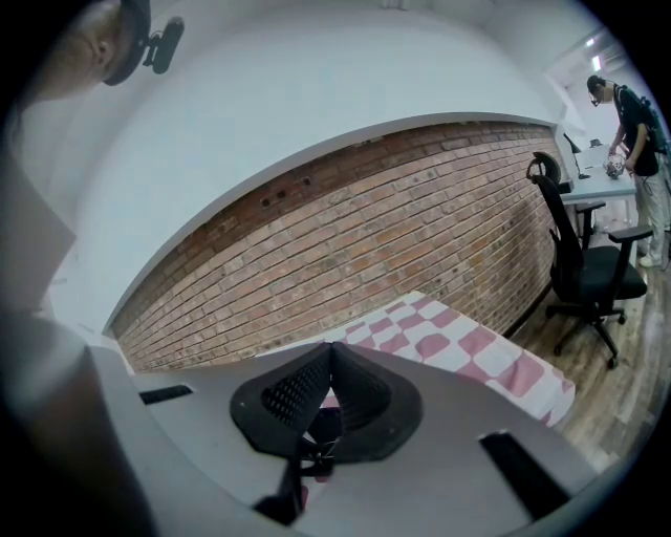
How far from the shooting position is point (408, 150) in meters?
0.60

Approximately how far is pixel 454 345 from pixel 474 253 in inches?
23.56

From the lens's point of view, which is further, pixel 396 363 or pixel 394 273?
pixel 394 273

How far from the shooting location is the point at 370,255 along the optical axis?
0.64m

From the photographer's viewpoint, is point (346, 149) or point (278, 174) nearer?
point (278, 174)

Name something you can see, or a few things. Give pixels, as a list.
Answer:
- black office chair [588,263]

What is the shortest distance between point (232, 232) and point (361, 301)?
0.64 meters

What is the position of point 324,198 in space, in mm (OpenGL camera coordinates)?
(-48, 274, -616)

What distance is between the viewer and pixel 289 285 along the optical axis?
0.65 meters

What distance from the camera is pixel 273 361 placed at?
0.249 ft

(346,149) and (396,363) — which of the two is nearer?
(396,363)

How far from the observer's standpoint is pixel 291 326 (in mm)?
669

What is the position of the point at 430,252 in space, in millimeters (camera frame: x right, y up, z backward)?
(418, 61, -645)

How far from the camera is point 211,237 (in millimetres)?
622

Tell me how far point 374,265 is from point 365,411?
0.60m

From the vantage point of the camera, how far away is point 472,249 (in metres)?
0.65

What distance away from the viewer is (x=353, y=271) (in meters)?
0.65

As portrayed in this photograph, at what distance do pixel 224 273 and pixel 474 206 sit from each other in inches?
49.39
